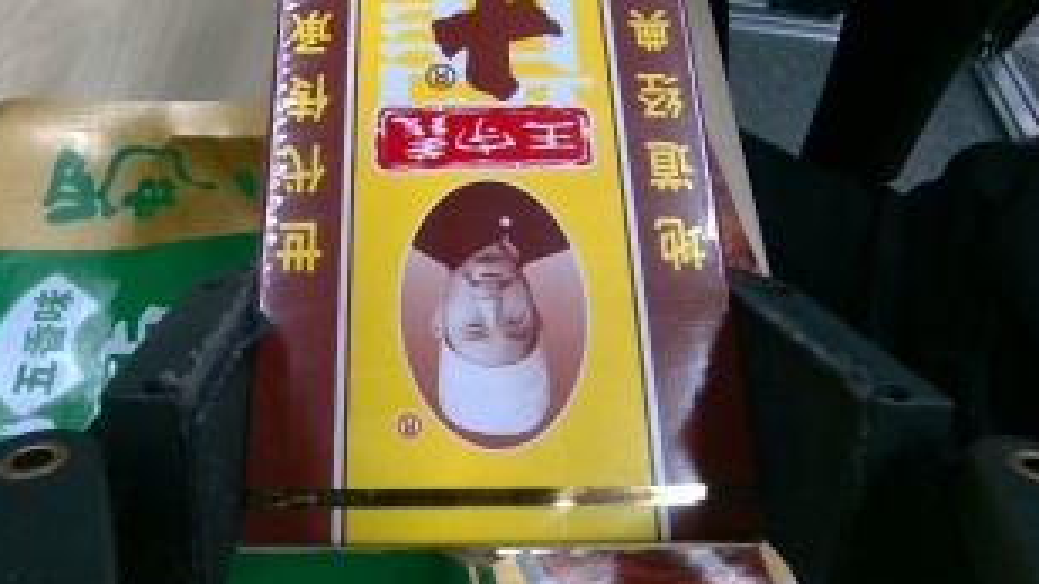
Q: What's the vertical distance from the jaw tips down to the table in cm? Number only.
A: 7.7
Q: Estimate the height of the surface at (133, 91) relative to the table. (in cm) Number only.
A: 0.0
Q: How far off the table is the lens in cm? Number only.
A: 17.3
